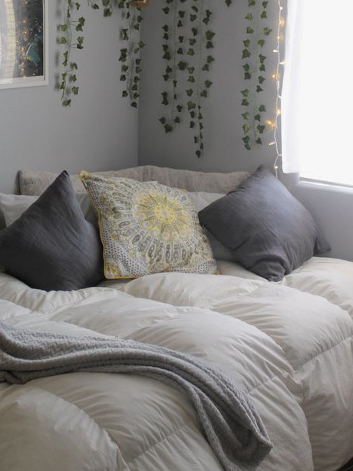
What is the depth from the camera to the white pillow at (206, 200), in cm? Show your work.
Opposite edges: (186, 195), (225, 195)
Real size parallel to the image plane ≈ 17.8 cm
Size in the image = 225 - 186 = 39 px
Focal length ≈ 870 px
Distance from the camera = focal length · real size / size in the image = 870 · 17.8 / 39 = 397.1 cm
